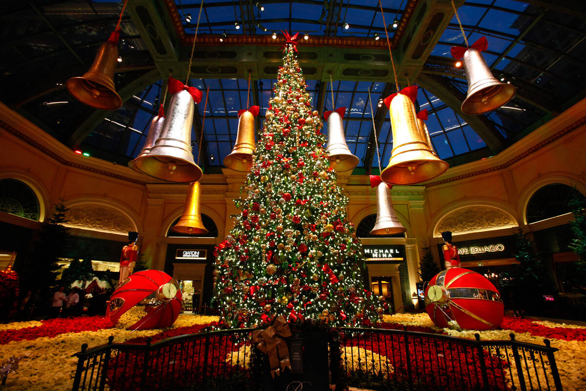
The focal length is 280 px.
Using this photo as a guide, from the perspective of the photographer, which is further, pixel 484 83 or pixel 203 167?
pixel 203 167

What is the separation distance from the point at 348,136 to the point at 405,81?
27.0 ft

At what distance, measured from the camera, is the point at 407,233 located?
1698cm

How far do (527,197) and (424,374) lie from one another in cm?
1287

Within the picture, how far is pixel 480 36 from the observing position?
1159cm

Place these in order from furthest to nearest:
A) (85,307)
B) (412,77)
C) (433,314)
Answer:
1. (85,307)
2. (412,77)
3. (433,314)

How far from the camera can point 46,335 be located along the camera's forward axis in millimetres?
6504

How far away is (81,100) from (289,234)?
3824 mm

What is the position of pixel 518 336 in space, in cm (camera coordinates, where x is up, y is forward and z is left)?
(-339, 663, -542)

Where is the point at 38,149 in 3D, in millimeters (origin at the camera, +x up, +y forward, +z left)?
(2114, 12773, 11788)

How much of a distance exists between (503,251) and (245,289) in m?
15.0

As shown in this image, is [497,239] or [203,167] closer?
[497,239]

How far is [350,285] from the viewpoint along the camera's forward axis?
504cm

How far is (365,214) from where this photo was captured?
17.3m

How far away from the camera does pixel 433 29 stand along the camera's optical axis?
8461 mm

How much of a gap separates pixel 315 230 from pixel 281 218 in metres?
0.61

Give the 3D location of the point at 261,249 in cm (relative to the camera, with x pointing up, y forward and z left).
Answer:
(-90, 456, 52)

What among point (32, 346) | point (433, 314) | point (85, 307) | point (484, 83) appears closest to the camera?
point (484, 83)

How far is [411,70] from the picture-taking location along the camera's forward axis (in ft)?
32.2

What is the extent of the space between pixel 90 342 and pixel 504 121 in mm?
19434

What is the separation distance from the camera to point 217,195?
17.0m

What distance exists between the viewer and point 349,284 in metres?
5.08

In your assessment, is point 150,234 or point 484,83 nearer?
point 484,83
